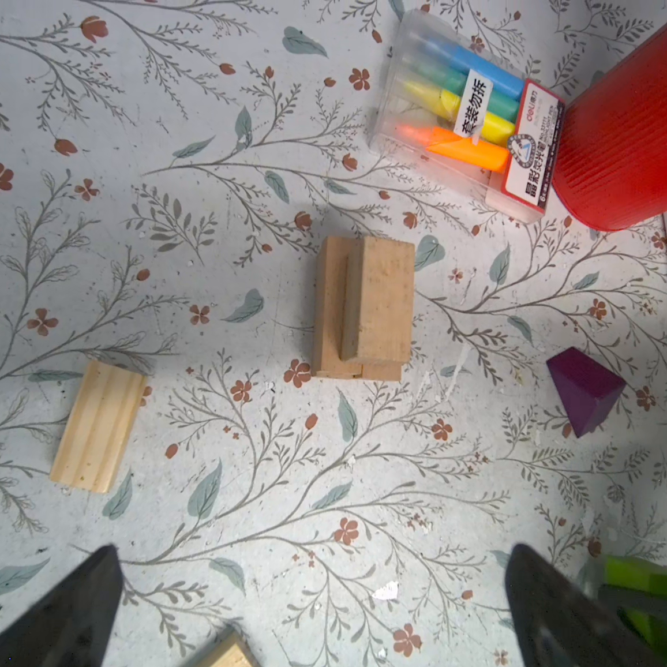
> To get the lime green block at (647, 584) more centred, should the arm rotate the camera a bit left? Answer in JSON.
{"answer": "no"}
> Counting pixel columns from the left edge, does the lime green block at (647, 584) come after the middle column? Answer in JSON.
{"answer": "yes"}
